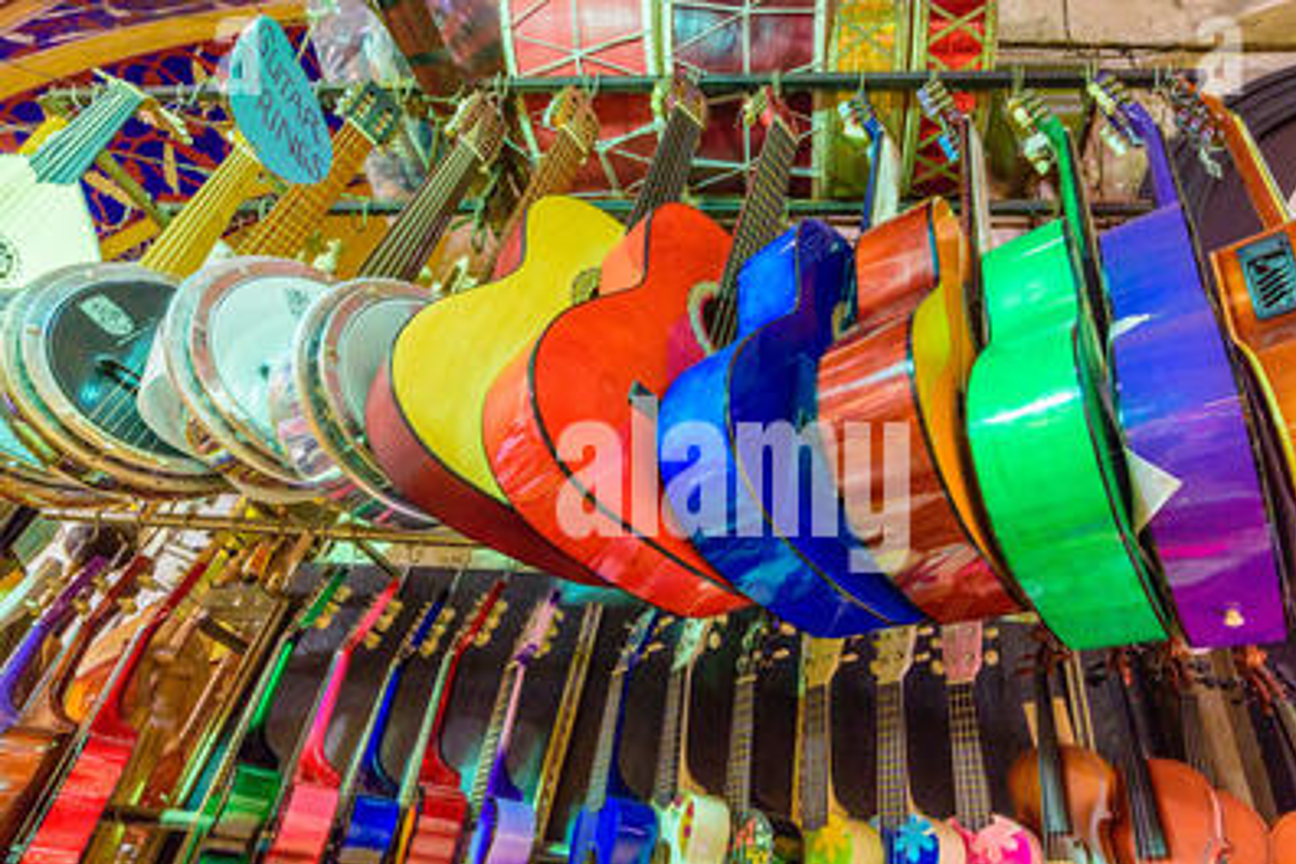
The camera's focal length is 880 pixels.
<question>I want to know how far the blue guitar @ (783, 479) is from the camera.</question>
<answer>roughly 111.2 cm</answer>
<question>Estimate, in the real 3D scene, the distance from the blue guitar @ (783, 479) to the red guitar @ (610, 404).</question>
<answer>roughly 26.6 cm</answer>
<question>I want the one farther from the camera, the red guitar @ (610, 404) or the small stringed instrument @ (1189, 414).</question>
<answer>the red guitar</answer>
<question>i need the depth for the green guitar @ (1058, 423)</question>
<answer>roughly 103.8 cm</answer>
